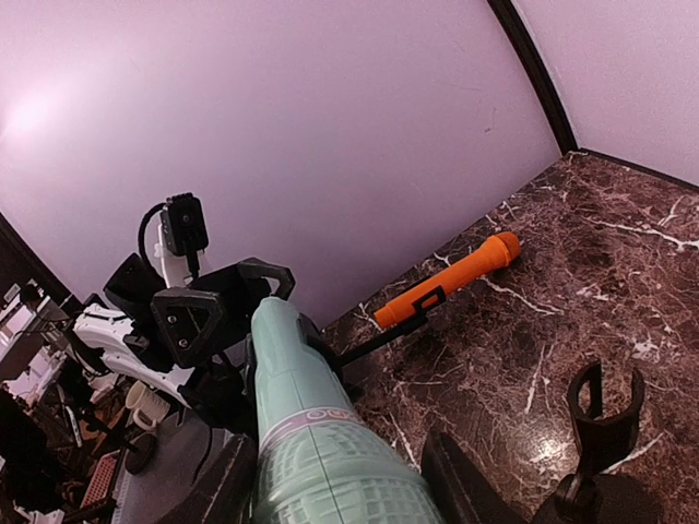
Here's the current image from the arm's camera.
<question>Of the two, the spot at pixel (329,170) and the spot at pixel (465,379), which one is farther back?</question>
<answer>the spot at pixel (329,170)</answer>
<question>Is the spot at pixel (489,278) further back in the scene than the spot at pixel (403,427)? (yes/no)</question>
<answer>yes</answer>
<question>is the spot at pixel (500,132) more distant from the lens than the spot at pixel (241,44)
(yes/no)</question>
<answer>yes</answer>
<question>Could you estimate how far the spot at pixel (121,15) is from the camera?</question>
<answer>455 mm</answer>
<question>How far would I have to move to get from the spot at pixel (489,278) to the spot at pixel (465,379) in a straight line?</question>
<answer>168 mm</answer>
